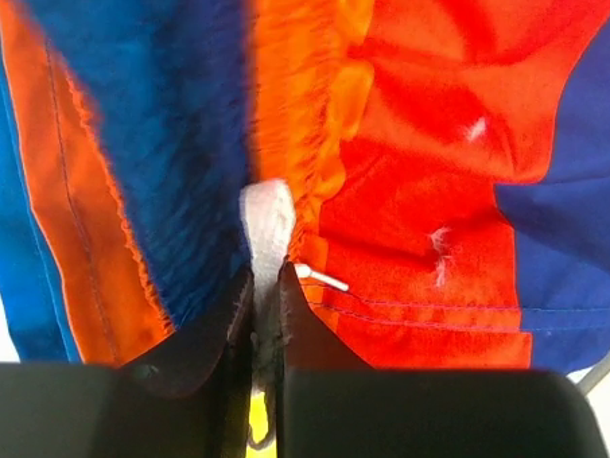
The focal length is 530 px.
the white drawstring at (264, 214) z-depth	15.0 cm
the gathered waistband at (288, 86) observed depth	15.5 cm
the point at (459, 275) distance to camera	23.4 cm
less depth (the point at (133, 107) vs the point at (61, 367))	The point at (61, 367)
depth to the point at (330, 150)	18.4 cm
